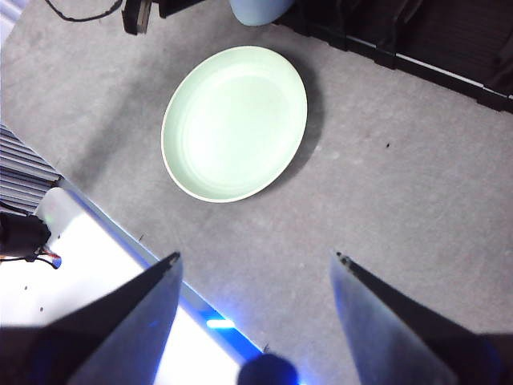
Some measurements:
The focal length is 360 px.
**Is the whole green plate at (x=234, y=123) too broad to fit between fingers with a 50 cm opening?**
no

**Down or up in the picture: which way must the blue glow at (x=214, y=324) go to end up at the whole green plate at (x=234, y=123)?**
up

